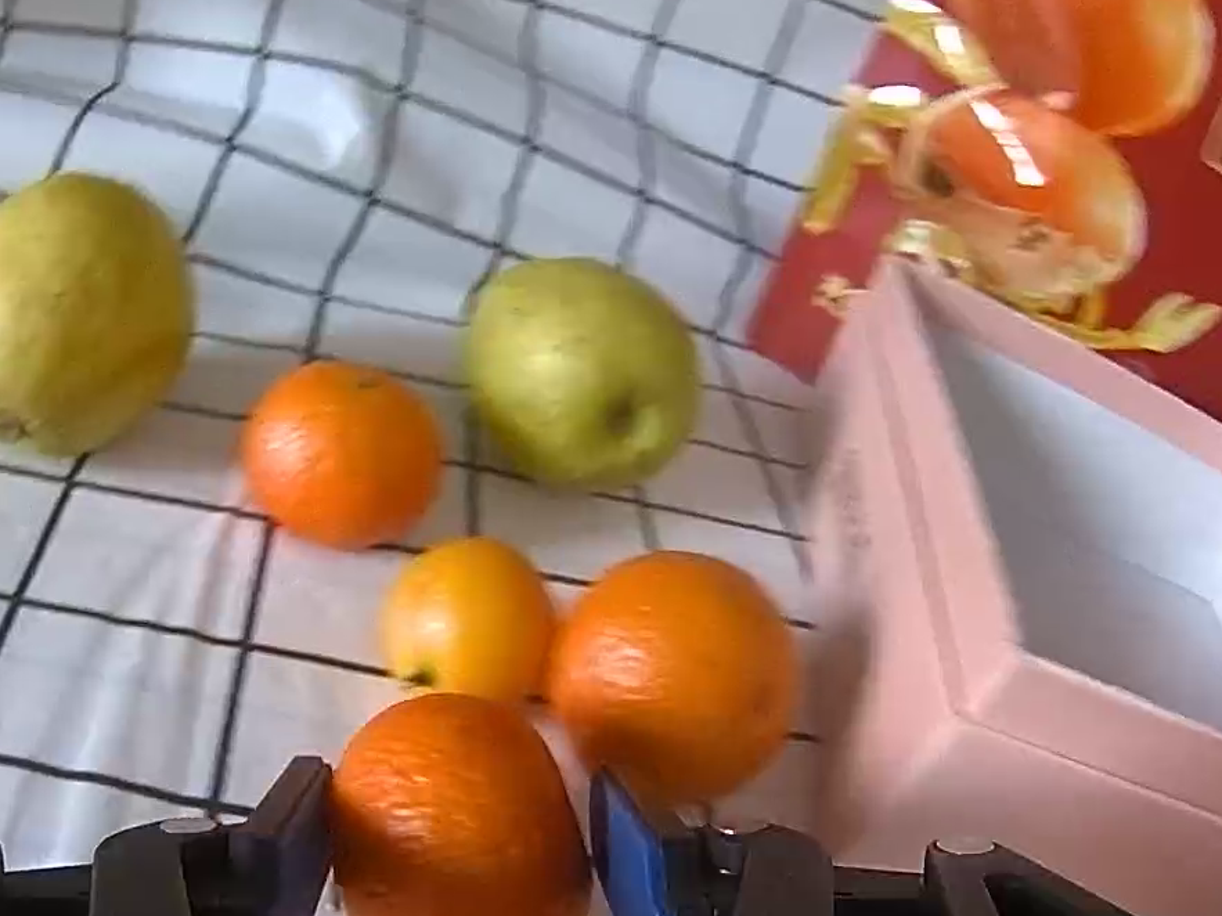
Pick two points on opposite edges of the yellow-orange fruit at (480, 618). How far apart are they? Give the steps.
True span ~ 3.2 cm
Endpoints: (383, 604), (556, 630)
Span in the image = sqrt((556 - 383)**2 + (630 - 604)**2) = 175 px
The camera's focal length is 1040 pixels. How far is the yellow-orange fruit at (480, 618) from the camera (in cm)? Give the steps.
Distance = focal length * true span / span in the image = 1040 * 3.2 / 175 = 19.0 cm
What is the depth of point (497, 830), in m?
0.119
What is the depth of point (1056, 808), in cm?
15.9
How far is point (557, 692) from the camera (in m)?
0.181
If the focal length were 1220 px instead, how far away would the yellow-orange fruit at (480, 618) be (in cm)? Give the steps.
Distance = focal length * true span / span in the image = 1220 * 3.2 / 175 = 22.3 cm
